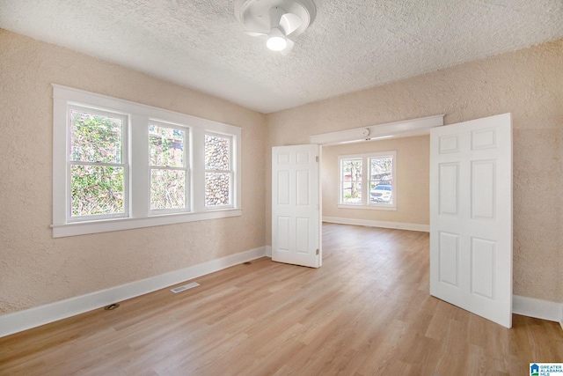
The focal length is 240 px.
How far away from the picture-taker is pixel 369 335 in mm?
2258

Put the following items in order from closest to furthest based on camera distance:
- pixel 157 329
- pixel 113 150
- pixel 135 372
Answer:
1. pixel 135 372
2. pixel 157 329
3. pixel 113 150

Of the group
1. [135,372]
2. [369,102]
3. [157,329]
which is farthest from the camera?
[369,102]

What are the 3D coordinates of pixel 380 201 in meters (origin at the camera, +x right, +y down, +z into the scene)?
(3.29, 0.44, 8.11)

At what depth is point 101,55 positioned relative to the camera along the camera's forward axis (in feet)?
8.98

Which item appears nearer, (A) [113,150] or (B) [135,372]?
(B) [135,372]

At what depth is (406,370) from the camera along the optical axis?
1809mm

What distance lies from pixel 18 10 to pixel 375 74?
3621 mm

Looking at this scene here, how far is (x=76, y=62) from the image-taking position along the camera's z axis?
105 inches

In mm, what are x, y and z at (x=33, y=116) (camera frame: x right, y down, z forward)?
(-2476, -712, 2436)

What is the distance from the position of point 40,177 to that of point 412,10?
3813 mm

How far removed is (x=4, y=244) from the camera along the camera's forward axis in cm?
227

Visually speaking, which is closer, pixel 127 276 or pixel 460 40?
pixel 460 40

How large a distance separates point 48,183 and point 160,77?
1816 millimetres

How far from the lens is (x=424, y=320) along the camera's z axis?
2.51m

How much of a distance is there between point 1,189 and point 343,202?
8275 mm

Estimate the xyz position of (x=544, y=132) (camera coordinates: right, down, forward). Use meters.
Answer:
(2.72, -0.57, 2.52)

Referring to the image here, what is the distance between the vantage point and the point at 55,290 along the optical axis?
2.52 m

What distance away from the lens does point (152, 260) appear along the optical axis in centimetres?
327

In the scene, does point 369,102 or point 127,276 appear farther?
point 369,102

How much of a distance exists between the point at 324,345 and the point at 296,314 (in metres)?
0.56

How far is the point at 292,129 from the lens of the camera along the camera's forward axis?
460 cm

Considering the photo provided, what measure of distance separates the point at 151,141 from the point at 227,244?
2.03m
